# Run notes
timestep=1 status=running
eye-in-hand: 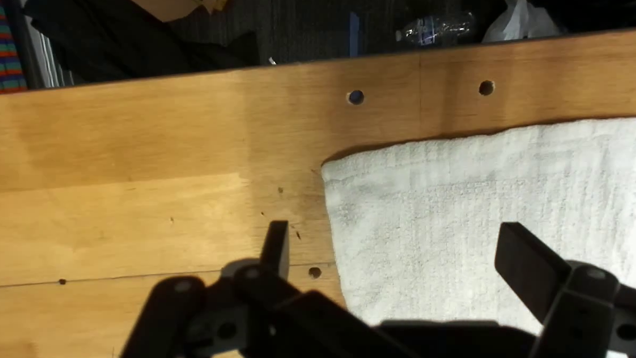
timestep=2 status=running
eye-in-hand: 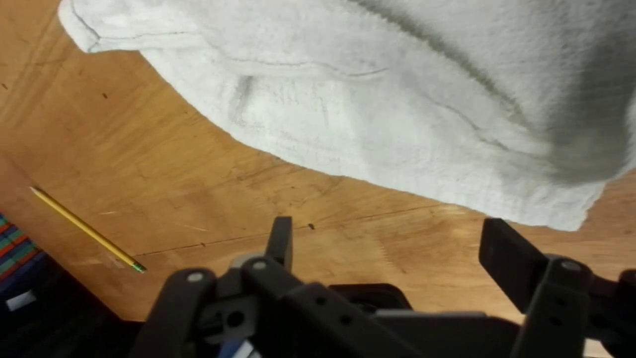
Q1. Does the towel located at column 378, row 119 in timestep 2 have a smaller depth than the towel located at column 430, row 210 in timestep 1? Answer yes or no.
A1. Yes

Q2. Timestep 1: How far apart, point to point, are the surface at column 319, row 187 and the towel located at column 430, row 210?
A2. Roughly 3 inches

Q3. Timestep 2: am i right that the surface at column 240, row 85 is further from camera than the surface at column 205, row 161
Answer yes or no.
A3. No

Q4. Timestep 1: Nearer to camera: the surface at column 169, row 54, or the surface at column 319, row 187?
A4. The surface at column 319, row 187

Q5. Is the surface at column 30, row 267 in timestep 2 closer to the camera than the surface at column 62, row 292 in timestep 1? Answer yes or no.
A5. No

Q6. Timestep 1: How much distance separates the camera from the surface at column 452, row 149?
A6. Roughly 10 inches

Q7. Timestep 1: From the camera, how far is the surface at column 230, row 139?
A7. Roughly 10 inches

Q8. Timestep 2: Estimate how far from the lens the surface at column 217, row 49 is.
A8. Roughly 8 inches

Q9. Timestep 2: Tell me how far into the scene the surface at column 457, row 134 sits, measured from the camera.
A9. Roughly 7 inches

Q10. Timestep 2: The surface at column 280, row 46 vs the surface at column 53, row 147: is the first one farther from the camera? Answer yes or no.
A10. No

